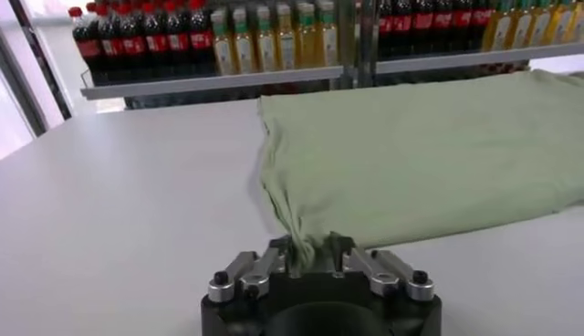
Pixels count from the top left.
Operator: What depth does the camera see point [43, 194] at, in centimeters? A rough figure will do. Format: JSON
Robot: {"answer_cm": 32}
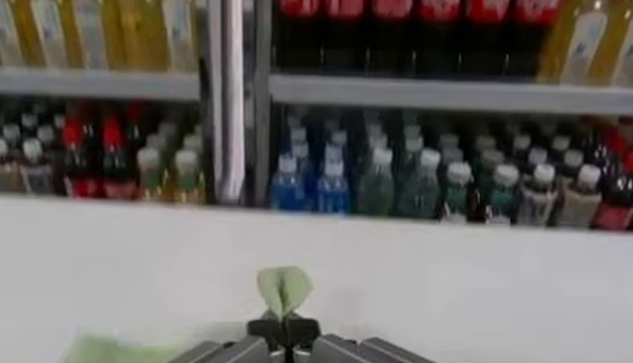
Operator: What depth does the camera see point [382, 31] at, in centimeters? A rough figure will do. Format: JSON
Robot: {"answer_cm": 82}
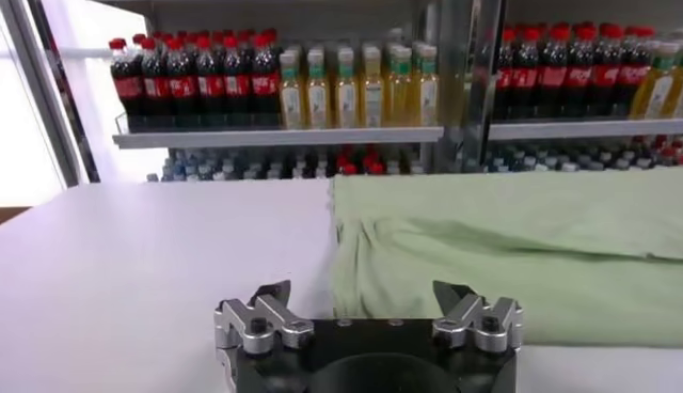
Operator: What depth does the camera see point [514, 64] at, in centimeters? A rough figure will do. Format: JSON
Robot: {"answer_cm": 91}
